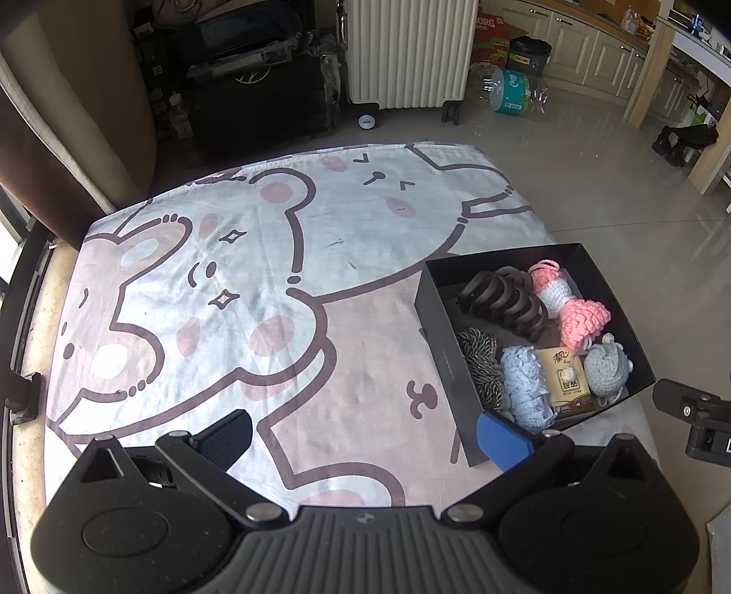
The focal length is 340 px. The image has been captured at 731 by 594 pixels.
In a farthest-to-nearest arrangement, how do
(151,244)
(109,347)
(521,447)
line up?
(151,244)
(109,347)
(521,447)

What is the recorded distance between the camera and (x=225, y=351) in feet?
1.074

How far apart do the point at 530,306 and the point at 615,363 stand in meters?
0.103

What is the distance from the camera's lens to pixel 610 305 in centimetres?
29.3

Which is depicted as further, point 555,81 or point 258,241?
point 555,81

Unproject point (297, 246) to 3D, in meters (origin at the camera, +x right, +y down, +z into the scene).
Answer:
(-0.080, -0.105, 0.394)

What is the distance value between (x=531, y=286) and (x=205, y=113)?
2.601 feet

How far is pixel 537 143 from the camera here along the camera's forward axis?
0.856m

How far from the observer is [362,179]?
458 millimetres

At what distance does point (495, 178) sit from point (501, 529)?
540 millimetres

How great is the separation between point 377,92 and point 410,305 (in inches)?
29.58

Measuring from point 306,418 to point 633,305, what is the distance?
716 mm

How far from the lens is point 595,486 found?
2.38 inches

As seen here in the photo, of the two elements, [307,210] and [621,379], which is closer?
[621,379]

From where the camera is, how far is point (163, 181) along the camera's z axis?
2.353ft

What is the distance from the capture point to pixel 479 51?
34.53 inches

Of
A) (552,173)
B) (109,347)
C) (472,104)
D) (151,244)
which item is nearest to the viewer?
(109,347)

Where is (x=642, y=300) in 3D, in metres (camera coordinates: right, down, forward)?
(0.637, -0.077, 0.587)

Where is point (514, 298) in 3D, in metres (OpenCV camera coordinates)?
(0.138, -0.033, 0.292)

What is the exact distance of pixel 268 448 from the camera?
28.3cm

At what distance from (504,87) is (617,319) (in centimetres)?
97.7

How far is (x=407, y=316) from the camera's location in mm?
347
